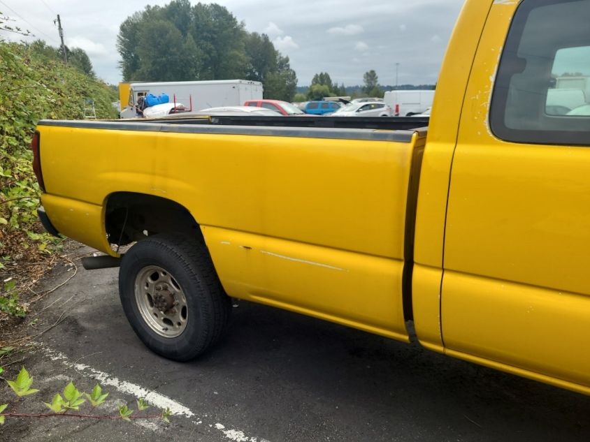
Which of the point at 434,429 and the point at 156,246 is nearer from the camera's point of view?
the point at 434,429

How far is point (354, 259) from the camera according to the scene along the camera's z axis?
7.54ft

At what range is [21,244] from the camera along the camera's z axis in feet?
17.8

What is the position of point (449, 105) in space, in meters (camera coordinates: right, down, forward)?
(0.65, -0.49, 2.01)

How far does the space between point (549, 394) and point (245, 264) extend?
78.5 inches

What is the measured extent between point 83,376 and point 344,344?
70.9 inches

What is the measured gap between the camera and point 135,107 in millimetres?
21495

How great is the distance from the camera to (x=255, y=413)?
9.00 feet

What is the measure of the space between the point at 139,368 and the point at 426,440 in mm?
1881

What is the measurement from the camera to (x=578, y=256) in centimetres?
173

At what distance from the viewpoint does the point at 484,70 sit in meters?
1.93

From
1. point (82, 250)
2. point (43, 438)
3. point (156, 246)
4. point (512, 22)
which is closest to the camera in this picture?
point (512, 22)

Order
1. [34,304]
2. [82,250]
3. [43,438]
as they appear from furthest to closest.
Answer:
[82,250] > [34,304] > [43,438]

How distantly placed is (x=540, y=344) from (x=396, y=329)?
2.11 ft

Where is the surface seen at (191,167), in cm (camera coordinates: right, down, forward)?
(-59, -31, 273)

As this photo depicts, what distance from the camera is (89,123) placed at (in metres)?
3.30

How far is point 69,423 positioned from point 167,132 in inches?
68.6

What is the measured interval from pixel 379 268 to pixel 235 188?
0.90 m

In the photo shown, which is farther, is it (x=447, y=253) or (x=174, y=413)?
(x=174, y=413)

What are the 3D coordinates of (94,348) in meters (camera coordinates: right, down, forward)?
(-1.47, 0.93, 3.48)

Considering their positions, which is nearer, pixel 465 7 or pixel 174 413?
pixel 465 7

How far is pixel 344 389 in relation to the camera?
297 cm

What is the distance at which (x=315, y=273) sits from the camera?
8.00 feet
